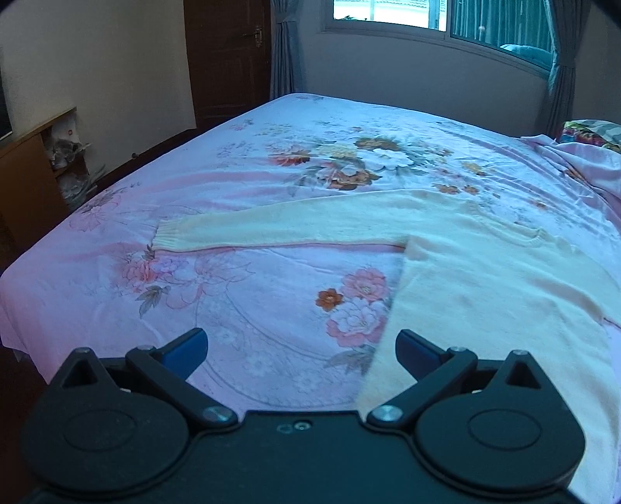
how far apart the spot at (240,386) and the spot at (228,261)
A: 19.0 centimetres
B: 11.7 centimetres
-> A
Need depth of the spot at (228,261) from the camera.
A: 74.7 centimetres
B: 39.2 centimetres
C: 20.6 centimetres
D: 10.8 centimetres
-> B
Find which of the spot at (241,239) and the spot at (394,273) lies farther from the camera.
A: the spot at (394,273)
B: the spot at (241,239)
-> B
Taking depth into account, what's the distance between the spot at (535,272) and the spot at (265,92)?
A: 431.5 centimetres
B: 220.5 centimetres
-> B
